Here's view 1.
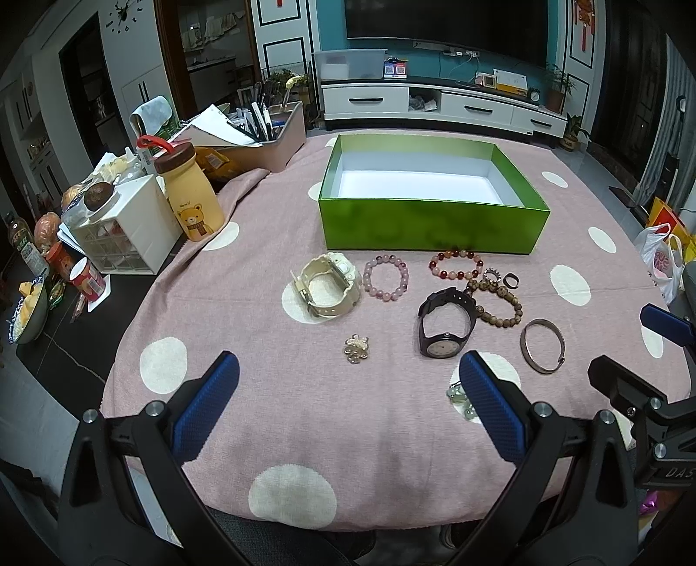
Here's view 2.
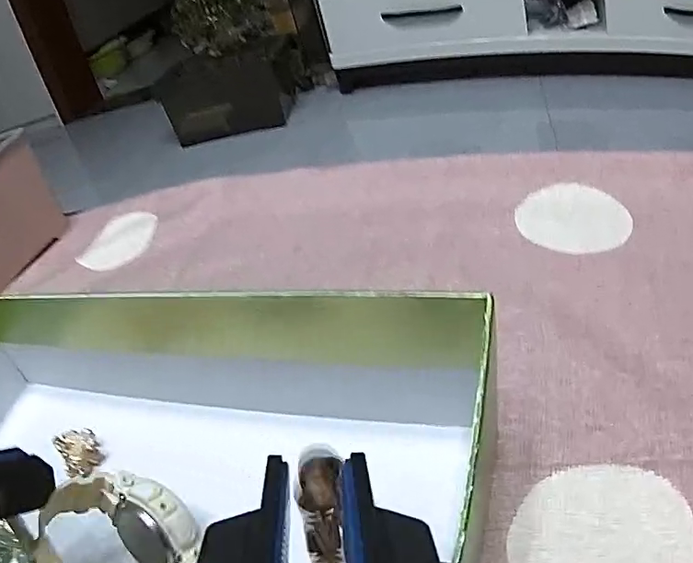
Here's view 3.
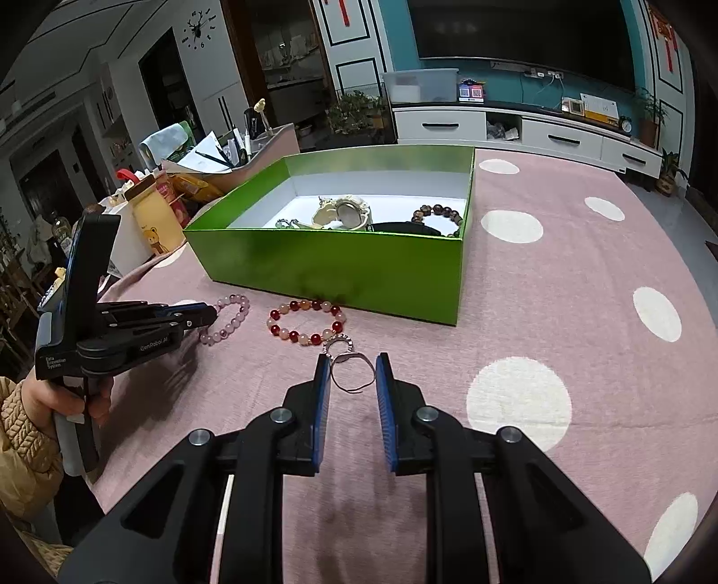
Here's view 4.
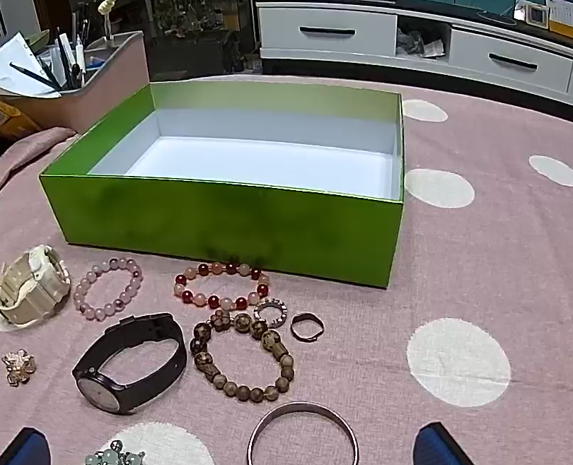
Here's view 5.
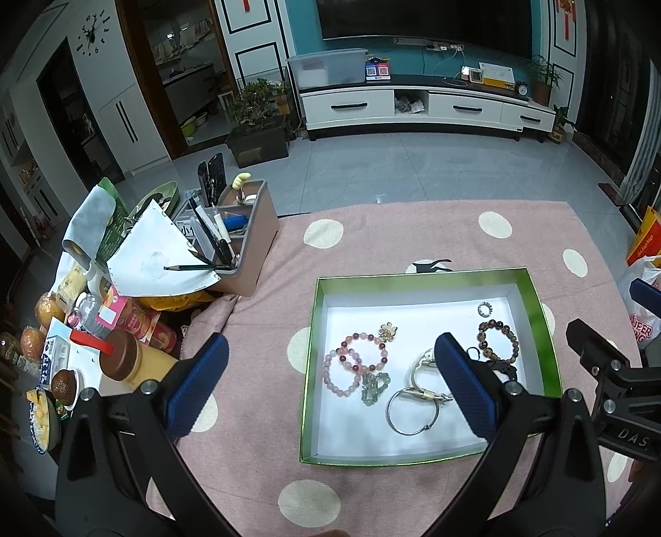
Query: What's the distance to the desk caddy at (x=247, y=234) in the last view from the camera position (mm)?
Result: 355
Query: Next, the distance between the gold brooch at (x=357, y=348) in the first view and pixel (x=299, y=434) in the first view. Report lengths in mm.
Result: 90
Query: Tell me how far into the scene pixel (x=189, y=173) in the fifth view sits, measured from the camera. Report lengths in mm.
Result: 1719
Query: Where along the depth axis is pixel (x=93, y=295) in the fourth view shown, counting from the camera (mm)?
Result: 303
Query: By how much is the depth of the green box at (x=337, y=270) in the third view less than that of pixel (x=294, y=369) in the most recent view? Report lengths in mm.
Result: 105
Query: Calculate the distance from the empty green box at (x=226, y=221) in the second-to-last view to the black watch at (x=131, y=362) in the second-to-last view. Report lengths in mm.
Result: 114
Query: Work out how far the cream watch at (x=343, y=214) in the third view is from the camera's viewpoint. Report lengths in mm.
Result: 295
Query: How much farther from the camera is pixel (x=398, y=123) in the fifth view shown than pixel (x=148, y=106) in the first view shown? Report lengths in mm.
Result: 1167
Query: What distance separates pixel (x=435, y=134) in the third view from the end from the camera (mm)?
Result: 1523
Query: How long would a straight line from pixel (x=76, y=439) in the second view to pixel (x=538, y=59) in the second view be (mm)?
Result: 1659
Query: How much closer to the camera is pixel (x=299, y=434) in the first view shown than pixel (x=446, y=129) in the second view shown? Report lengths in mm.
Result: 1240
